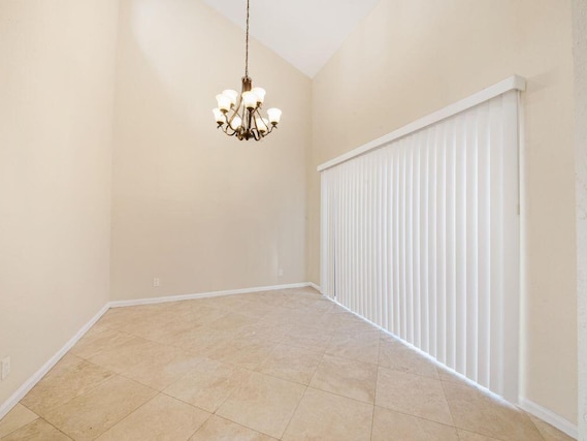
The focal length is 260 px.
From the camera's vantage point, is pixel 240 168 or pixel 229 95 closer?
pixel 229 95

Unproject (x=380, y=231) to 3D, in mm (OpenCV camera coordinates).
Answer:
(1039, 135, 3024)

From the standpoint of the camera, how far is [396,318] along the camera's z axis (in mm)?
2741

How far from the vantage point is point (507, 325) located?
5.62 feet

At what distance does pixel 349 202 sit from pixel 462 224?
5.71ft

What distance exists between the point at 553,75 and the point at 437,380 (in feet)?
7.29

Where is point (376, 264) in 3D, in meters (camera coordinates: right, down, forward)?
(1.01, 0.54, 3.09)

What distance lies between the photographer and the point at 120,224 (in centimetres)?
380

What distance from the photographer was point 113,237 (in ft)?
12.4

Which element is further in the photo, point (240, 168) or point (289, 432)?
point (240, 168)

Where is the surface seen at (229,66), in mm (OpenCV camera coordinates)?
(-1092, -2648, 4434)

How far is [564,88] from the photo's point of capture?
146 centimetres

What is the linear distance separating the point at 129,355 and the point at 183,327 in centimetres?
68

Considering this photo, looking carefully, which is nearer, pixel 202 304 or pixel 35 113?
pixel 35 113

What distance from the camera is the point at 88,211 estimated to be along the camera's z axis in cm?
301

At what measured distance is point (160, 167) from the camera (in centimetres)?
402

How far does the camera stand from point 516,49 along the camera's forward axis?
5.55 feet

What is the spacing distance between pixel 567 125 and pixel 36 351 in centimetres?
393

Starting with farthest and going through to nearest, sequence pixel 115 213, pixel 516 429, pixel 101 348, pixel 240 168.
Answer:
pixel 240 168
pixel 115 213
pixel 101 348
pixel 516 429

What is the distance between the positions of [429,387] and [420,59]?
9.54 feet

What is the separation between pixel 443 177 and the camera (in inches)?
86.4

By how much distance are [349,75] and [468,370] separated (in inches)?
150

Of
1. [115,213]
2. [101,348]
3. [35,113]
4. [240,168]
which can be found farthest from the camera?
[240,168]
